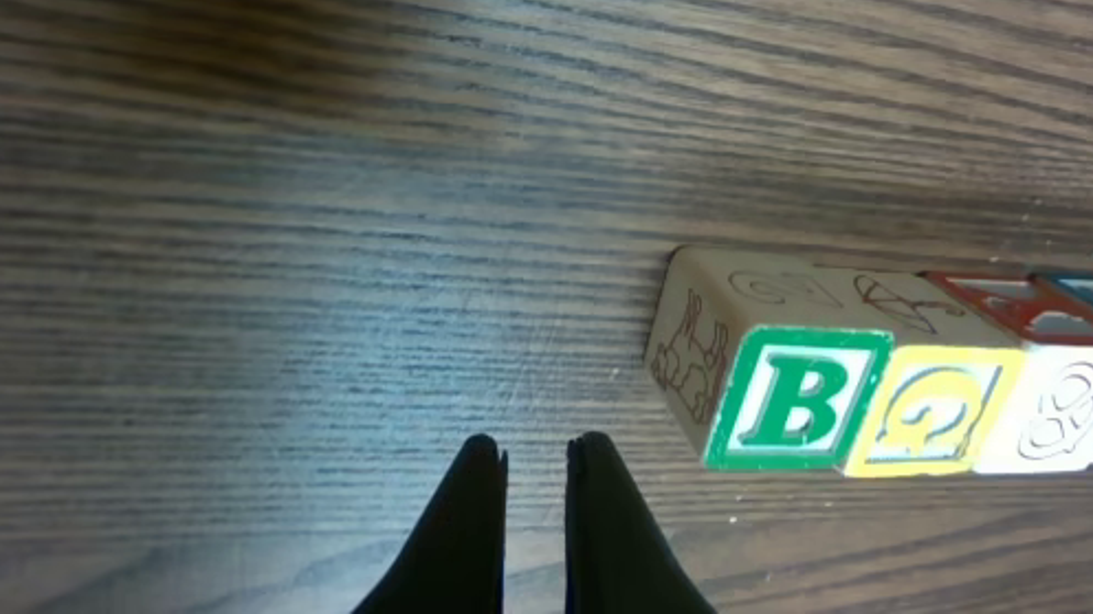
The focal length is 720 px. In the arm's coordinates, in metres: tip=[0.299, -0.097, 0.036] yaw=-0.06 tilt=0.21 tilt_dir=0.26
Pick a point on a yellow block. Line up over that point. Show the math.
Yellow block: at (946, 386)
Where the gripper would land: (473, 303)
Error right in the picture ≈ 0.083 m
Error up in the picture ≈ -0.009 m
Picture right, in the arm's axes = (cos(yaw), sin(yaw)) = (cos(-0.06), sin(-0.06)) = (0.998, -0.060)
Picture up, in the arm's axes = (-sin(yaw), cos(yaw)) = (0.060, 0.998)
Move = error right * picture right + error up * picture up = 0.083 * (0.998, -0.060) + (-0.009) * (0.060, 0.998) = (0.082, -0.014) m
Goal = tip + move = (0.299, -0.097) + (0.082, -0.014) = (0.381, -0.111) m
Distance to move = sqrt(0.082^2 + (-0.014)^2) = 0.083 m
Lined up to begin with (within 0.02 m)? 0.083 >= 0.02, so no
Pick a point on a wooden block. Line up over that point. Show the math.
Wooden block: at (1074, 392)
Where the gripper would land: (473, 303)
Error right in the picture ≈ 0.113 m
Error up in the picture ≈ -0.015 m
Picture right, in the arm's axes = (cos(yaw), sin(yaw)) = (cos(-0.06), sin(-0.06)) = (0.998, -0.060)
Picture up, in the arm's axes = (-sin(yaw), cos(yaw)) = (0.060, 0.998)
Move = error right * picture right + error up * picture up = 0.113 * (0.998, -0.060) + (-0.015) * (0.060, 0.998) = (0.112, -0.022) m
Goal = tip + move = (0.299, -0.097) + (0.112, -0.022) = (0.411, -0.119) m
Distance to move = sqrt(0.112^2 + (-0.022)^2) = 0.114 m
Lined up to begin with (within 0.02 m)? 0.114 >= 0.02, so no
